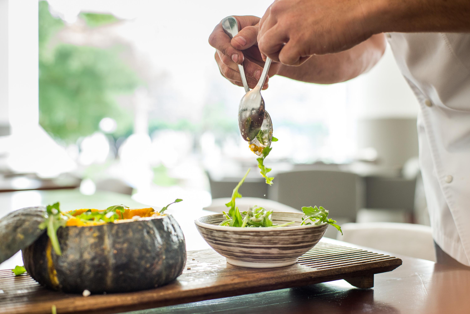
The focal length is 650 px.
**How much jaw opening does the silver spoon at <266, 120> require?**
3.8 centimetres

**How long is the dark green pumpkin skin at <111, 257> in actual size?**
16.9 centimetres

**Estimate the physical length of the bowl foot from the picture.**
8.3 centimetres

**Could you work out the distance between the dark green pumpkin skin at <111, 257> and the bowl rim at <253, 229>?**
16.9 centimetres

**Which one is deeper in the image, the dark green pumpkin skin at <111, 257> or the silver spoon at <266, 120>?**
the silver spoon

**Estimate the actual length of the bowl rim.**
15.5 centimetres

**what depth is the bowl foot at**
77.8 centimetres

